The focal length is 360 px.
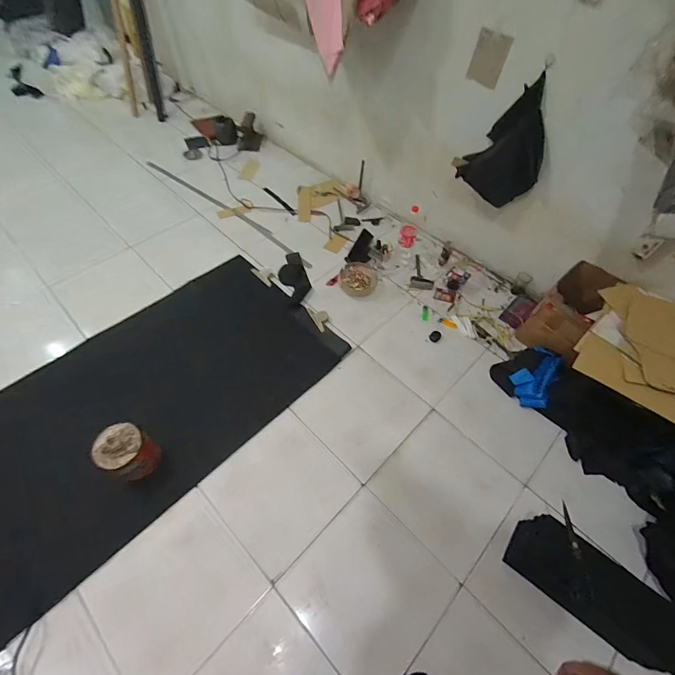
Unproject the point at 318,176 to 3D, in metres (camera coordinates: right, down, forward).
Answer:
(-0.107, -0.906, 2.020)

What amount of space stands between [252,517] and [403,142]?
5.418 feet

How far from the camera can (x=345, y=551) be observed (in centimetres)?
110.4

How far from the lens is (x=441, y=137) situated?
1.503m

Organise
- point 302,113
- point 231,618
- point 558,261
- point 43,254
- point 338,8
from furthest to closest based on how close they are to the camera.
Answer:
point 302,113 > point 43,254 > point 558,261 > point 338,8 > point 231,618

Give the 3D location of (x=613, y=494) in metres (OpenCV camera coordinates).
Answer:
(0.945, 0.538, 1.225)

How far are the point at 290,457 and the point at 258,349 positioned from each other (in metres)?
0.536

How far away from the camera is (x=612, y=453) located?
1212mm

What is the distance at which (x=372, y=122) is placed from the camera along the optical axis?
1.660 meters

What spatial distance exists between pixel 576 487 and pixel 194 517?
130.4 cm

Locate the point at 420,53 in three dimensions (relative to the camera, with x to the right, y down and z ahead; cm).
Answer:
(31.5, -107.6, 135.4)

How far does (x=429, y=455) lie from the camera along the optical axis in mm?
1283

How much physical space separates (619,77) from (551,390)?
0.971m

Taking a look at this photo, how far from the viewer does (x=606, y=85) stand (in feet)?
3.428

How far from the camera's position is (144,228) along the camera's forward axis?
5.891 feet

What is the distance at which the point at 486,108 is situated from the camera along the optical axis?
1.299 meters

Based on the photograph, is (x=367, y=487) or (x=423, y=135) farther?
(x=423, y=135)

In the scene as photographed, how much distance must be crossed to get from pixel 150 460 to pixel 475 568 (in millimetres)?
1189

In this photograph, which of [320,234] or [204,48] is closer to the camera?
[320,234]

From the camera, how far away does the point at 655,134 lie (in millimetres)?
960

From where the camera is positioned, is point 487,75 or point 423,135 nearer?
point 487,75

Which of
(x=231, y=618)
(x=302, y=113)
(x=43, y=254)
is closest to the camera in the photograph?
(x=231, y=618)

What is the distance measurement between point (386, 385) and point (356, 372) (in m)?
0.125
